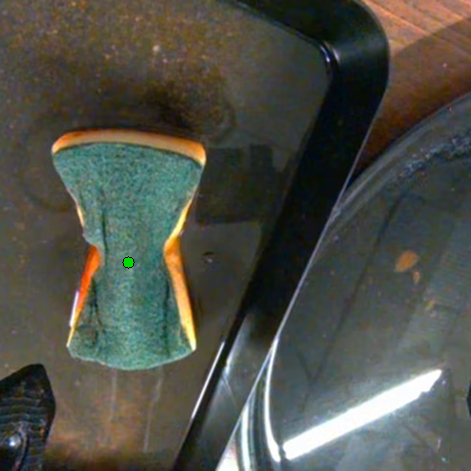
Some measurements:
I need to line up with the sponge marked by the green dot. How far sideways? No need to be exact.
51 millimeters left
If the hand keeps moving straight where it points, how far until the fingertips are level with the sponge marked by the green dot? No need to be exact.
69 millimeters
